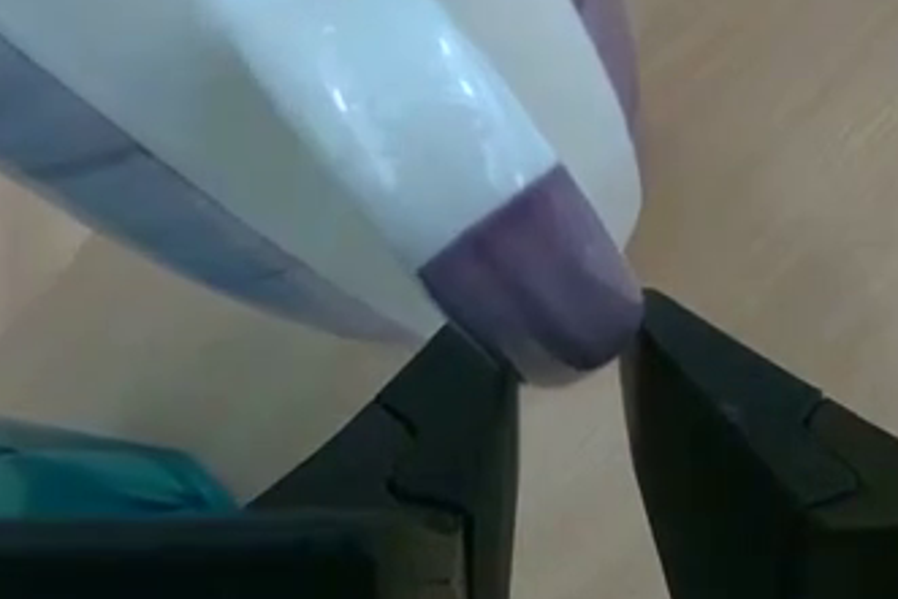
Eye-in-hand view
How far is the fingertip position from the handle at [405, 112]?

0.047 m

